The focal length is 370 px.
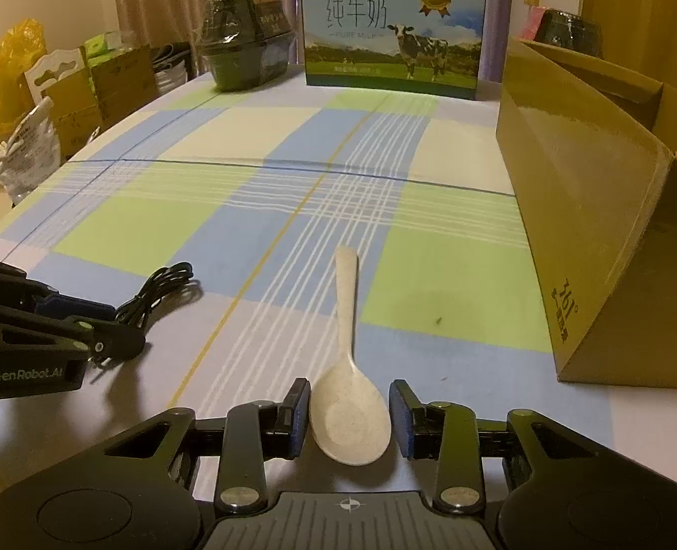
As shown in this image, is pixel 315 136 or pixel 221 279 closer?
pixel 221 279

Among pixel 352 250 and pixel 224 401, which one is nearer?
pixel 224 401

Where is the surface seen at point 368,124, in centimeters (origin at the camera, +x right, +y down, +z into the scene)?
(3.5, -18.0, 42.3)

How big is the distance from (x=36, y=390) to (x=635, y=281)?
0.23m

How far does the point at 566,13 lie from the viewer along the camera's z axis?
347mm

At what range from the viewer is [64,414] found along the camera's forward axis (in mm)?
159

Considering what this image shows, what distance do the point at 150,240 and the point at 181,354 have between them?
0.413 ft

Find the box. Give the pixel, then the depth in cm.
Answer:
(602, 232), 13.4 cm

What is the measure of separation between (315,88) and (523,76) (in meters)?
0.36

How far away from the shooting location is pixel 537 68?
0.22 metres

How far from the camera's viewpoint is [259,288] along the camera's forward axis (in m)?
0.23

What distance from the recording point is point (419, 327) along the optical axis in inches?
7.91

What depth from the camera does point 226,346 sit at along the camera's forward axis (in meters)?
0.20

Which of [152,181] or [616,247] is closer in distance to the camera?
[616,247]

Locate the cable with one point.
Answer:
(160, 292)

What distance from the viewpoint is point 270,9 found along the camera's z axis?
1.696 feet

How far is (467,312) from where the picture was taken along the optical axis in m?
0.21

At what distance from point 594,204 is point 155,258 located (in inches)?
10.91

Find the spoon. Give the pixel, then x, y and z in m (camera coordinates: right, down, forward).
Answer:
(351, 403), at (0.005, 0.049, 0.140)

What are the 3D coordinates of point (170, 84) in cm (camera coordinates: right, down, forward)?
(-70.1, -80.3, 131.2)
